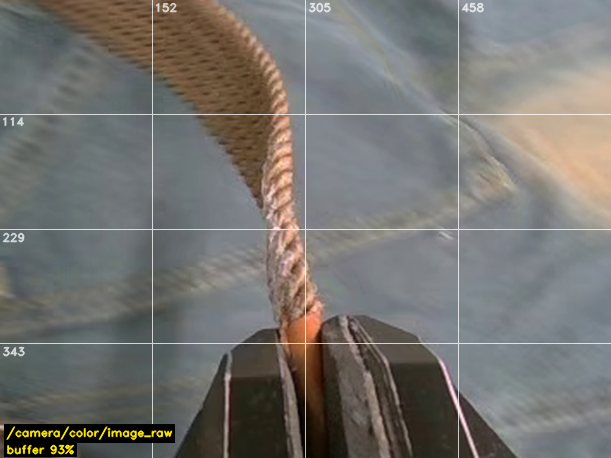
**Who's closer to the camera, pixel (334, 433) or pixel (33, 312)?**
pixel (334, 433)

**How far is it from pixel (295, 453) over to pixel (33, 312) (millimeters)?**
around 144 mm

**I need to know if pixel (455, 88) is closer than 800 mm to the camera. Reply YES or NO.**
YES

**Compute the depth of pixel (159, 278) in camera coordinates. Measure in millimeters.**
around 209 mm

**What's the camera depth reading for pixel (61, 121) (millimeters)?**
around 226 mm

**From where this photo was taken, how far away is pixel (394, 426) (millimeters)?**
around 67 mm

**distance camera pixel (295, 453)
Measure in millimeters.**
around 64 mm

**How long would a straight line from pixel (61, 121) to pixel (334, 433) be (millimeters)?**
around 187 mm

